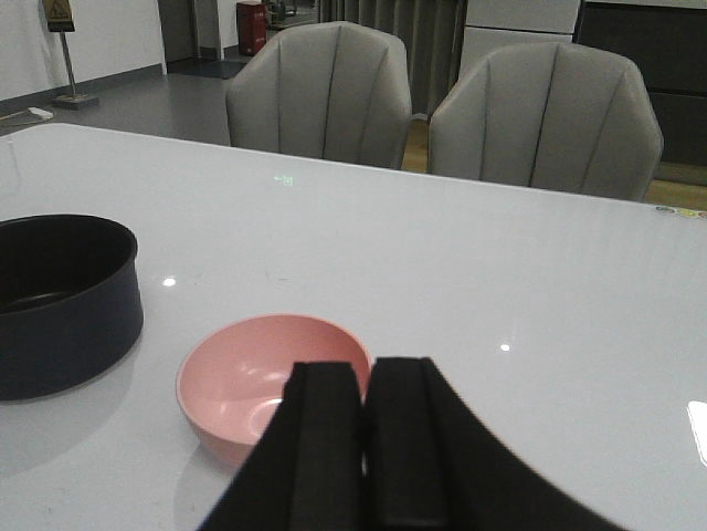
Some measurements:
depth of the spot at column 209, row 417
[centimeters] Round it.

~38 cm

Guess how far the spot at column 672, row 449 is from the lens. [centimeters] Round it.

~40 cm

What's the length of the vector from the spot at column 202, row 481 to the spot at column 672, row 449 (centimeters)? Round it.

~34 cm

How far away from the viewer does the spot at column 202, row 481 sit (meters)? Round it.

~0.37 m

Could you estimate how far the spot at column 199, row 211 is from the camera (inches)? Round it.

~29 in

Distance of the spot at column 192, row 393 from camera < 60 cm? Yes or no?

yes

